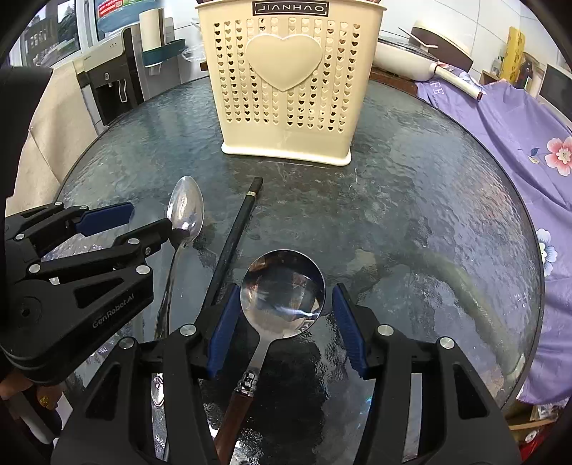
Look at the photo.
the spot at (341, 164) depth value: 20.4 cm.
closer to camera (the spot at (358, 244) vs the spot at (313, 129)): The spot at (358, 244).
greater camera distance (the spot at (204, 62), the spot at (240, 112)): The spot at (204, 62).
the spot at (257, 100) observed depth: 16.6 cm.
